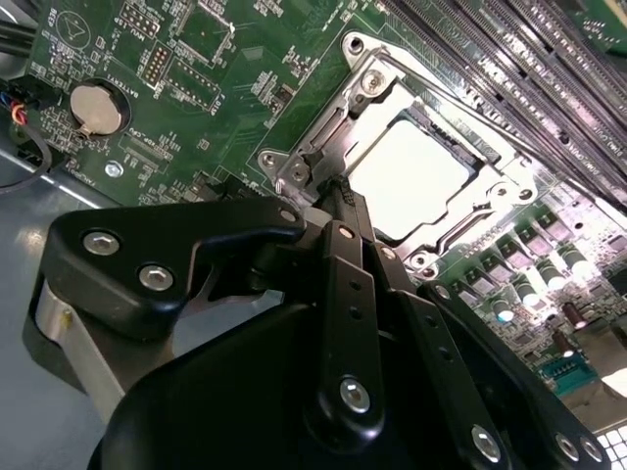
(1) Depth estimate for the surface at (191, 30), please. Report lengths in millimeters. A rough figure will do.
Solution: 139 mm.
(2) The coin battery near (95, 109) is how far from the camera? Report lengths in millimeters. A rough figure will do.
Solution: 151 mm.
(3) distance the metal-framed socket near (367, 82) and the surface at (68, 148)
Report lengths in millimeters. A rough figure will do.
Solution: 132 mm.
